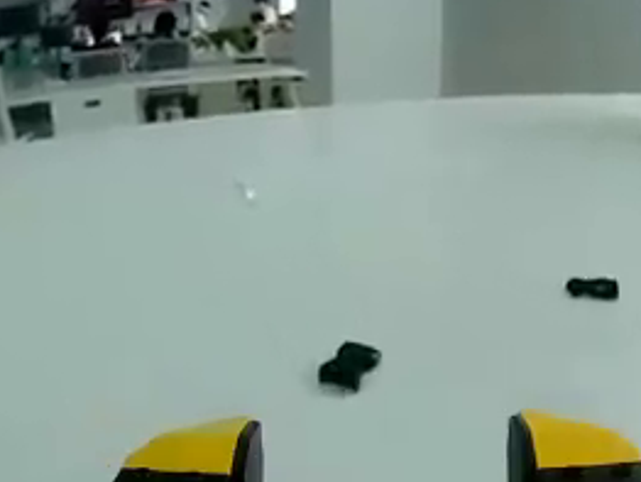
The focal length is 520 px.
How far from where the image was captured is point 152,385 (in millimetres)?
231

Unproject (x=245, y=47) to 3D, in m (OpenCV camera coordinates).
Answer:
(-0.794, -1.960, 5.017)

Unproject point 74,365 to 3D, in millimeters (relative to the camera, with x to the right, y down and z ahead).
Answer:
(-128, 67, 243)

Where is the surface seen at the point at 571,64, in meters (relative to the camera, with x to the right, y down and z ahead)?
(1.425, -0.983, 2.574)

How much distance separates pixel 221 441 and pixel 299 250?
0.905ft

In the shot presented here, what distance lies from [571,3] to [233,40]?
3.506 m

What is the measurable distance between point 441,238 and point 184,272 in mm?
186

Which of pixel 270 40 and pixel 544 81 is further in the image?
pixel 270 40

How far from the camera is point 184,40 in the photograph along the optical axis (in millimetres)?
4281

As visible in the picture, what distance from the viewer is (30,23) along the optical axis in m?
4.399

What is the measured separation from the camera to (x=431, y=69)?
2.868 m

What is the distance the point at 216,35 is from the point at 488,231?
16.800 feet

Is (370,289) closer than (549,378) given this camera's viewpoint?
No

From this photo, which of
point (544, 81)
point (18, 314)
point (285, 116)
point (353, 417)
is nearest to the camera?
point (353, 417)

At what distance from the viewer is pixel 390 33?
106.87 inches

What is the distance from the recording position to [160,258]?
1.208ft

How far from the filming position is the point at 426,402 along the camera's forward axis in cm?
21.4

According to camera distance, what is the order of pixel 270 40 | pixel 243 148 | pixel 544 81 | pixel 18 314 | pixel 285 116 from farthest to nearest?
pixel 270 40
pixel 544 81
pixel 285 116
pixel 243 148
pixel 18 314

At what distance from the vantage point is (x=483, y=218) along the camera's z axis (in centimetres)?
40.8

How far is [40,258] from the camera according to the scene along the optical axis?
0.369 metres

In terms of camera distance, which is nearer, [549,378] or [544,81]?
[549,378]

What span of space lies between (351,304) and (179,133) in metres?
0.629

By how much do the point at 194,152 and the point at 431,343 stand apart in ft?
1.676
